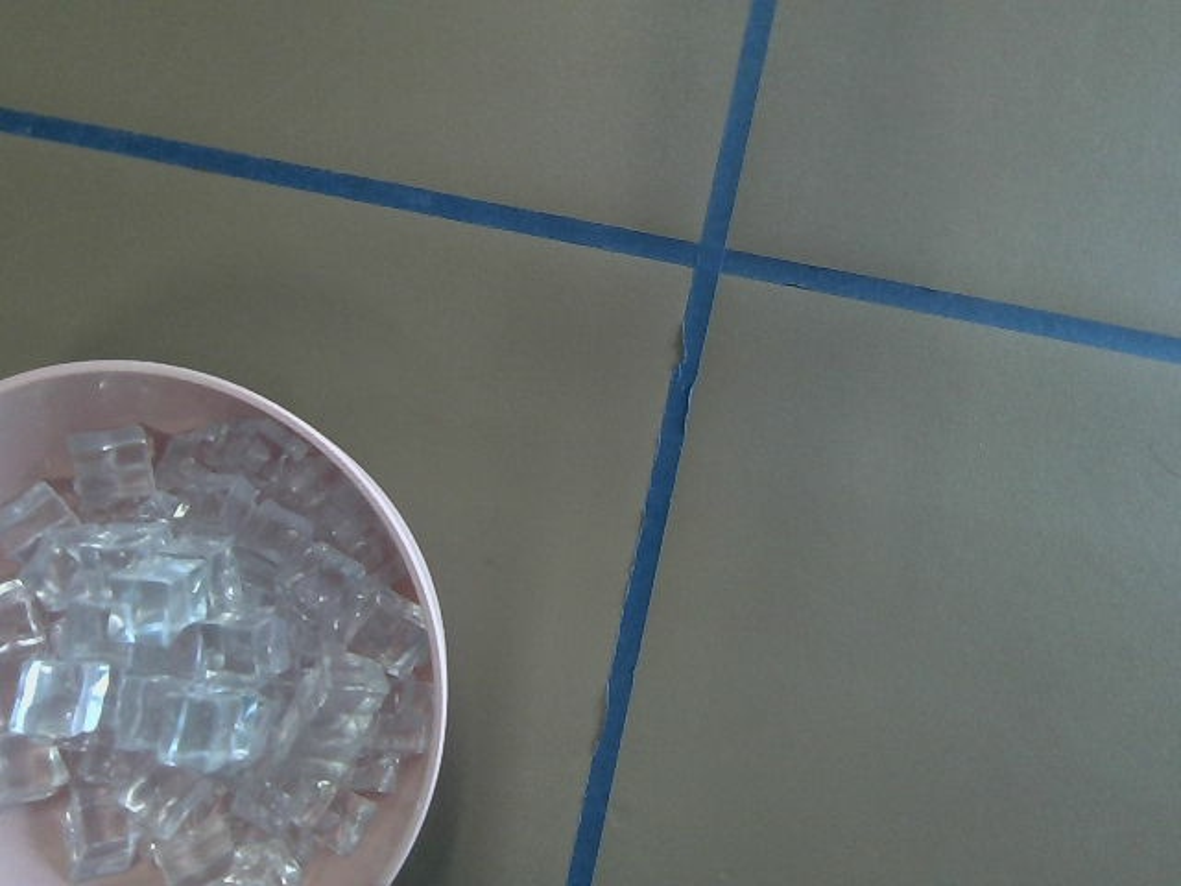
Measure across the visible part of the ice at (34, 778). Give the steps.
Real size ≈ 2.1 cm
Opposite edges: (34, 741), (34, 800)
Size in the image = 800 - 741 = 59 px
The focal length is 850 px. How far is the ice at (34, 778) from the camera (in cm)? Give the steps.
Distance from the camera = focal length · real size / size in the image = 850 · 2.1 / 59 = 30.3 cm
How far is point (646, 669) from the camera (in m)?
0.347
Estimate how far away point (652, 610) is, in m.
0.347
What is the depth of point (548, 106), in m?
0.349
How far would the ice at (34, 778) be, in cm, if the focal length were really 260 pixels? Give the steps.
Distance from the camera = focal length · real size / size in the image = 260 · 2.1 / 59 = 9.3 cm
